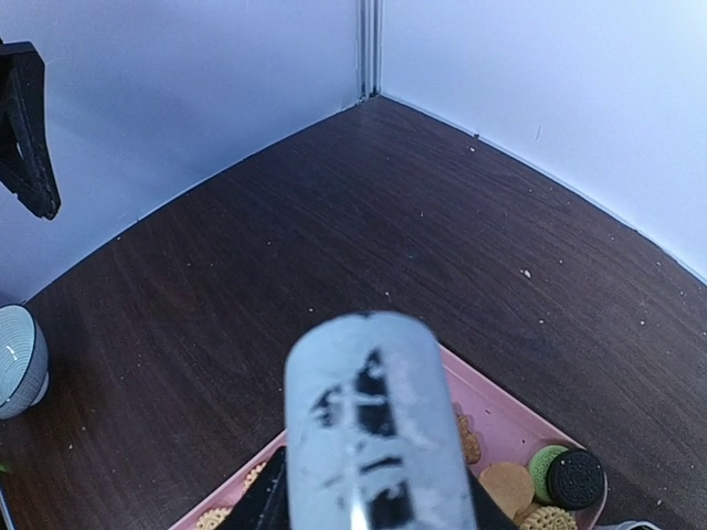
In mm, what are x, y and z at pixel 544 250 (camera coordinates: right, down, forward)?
(197, -13, 366)

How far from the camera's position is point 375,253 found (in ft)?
1.189

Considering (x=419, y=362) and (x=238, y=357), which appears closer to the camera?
(x=419, y=362)

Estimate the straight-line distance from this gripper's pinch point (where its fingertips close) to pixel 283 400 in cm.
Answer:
19.3

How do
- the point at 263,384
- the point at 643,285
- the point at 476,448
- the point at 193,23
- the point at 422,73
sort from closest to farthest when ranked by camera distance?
the point at 476,448, the point at 263,384, the point at 643,285, the point at 193,23, the point at 422,73

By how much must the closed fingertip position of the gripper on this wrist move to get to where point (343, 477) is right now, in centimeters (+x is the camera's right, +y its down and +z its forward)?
(-0.5, -1.6, -3.3)

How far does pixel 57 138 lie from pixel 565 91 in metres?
0.597

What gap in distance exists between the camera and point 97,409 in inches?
9.87

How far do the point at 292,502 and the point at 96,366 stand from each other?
31.8 centimetres

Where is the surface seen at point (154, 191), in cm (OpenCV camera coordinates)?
(-26.8, -9.3, 43.6)

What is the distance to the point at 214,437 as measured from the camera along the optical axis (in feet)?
0.808

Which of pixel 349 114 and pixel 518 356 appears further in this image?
pixel 349 114

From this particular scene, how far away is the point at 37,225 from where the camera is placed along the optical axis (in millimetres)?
321

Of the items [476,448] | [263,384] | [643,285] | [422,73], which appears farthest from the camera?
[422,73]

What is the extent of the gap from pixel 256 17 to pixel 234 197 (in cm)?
24.5

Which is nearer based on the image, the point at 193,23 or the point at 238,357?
the point at 238,357

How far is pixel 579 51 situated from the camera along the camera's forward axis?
0.345 meters

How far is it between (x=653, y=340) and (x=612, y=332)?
54 mm

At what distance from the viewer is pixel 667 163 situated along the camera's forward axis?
333mm

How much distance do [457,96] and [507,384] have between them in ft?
1.416

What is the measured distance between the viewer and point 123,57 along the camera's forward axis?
317 mm

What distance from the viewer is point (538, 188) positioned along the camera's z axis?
43.4 centimetres

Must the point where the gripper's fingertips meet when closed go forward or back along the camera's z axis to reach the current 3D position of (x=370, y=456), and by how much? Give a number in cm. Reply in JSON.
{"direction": "back", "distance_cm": 3.1}

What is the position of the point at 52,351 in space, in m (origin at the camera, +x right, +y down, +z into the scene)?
(-0.309, 0.090, 0.282)

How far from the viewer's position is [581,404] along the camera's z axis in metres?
0.257

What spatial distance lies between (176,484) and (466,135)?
538 millimetres

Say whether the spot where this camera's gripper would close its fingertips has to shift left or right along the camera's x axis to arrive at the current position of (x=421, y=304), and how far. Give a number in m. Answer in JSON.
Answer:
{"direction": "right", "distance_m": 0.053}
